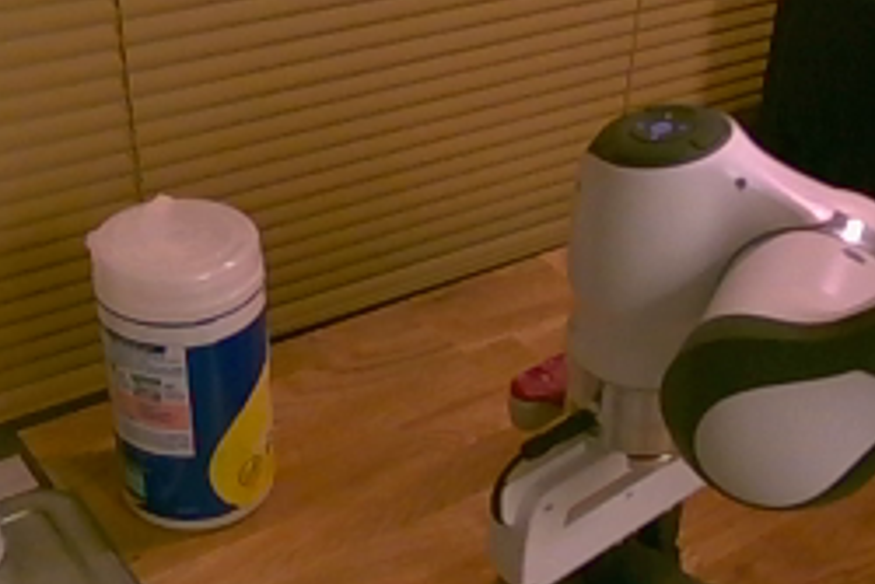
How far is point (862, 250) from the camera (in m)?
0.659
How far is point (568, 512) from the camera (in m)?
0.757
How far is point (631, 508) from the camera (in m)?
0.792
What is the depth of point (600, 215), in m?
0.676
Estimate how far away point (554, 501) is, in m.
0.738
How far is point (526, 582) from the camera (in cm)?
76.0
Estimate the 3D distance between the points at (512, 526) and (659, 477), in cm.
9.6
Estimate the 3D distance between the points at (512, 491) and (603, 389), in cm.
7.1
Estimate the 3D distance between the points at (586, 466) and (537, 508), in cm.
3.5
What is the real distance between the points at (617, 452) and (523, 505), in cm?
5.9
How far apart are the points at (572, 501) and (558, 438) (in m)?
0.037
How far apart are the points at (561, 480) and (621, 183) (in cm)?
16.8
